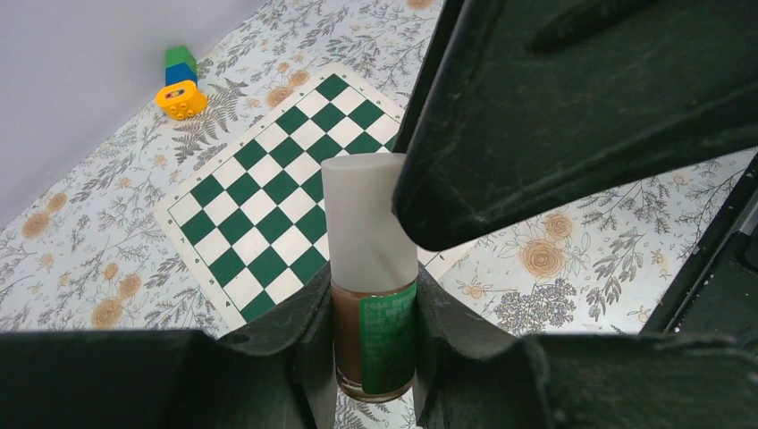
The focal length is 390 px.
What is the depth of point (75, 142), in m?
0.565
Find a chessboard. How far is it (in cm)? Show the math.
Location: (240, 218)
Endpoints: (193, 274), (397, 106)
Span in pixels = √((397 - 193)² + (274 - 106)²) = 264 px
Physical span ≈ 33.3 cm
Depth = focal length × physical span / span in pixels = 390 × 33.3 / 264 = 49.2 cm
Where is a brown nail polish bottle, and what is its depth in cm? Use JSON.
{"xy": [372, 249], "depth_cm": 9.1}
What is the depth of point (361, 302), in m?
0.096
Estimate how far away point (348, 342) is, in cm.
10.2
